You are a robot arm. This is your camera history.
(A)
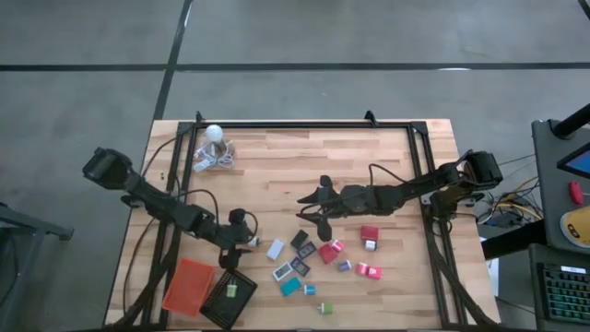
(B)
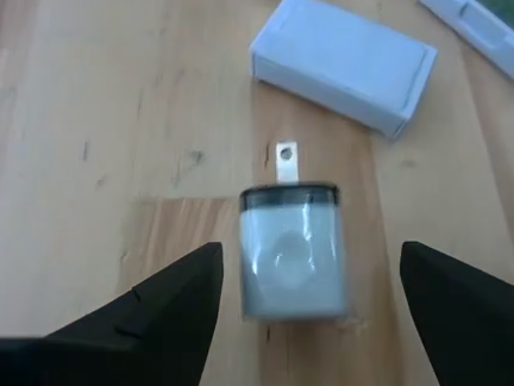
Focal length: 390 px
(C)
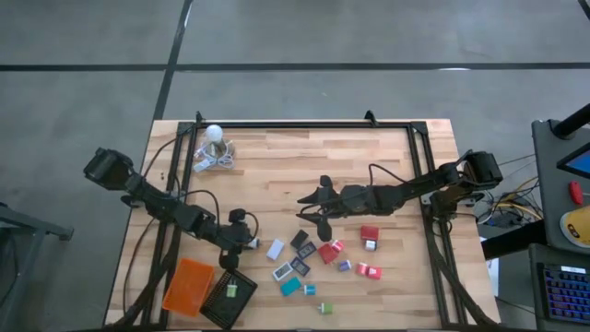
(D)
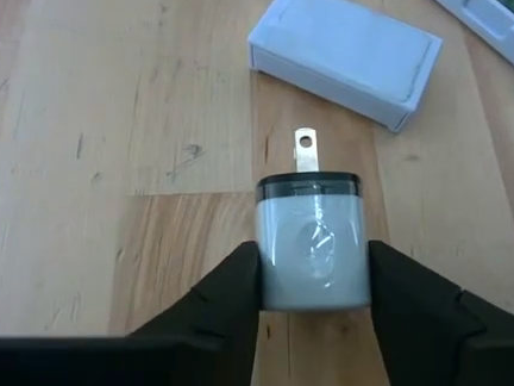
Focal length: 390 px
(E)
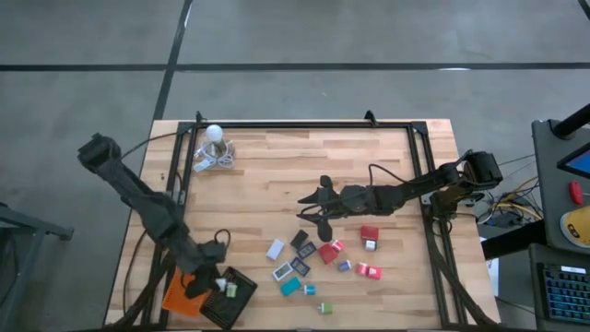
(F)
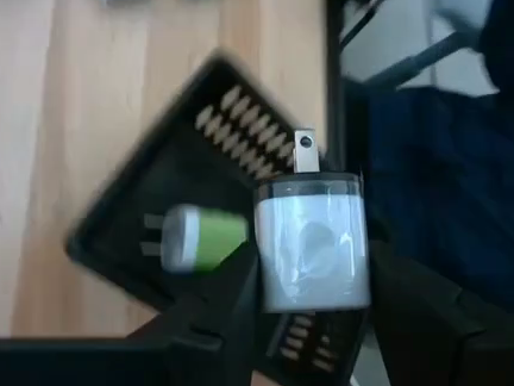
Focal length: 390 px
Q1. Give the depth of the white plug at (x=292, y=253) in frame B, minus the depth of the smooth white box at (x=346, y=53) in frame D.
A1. -3.5 cm.

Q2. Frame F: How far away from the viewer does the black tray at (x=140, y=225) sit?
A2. 19.5 cm.

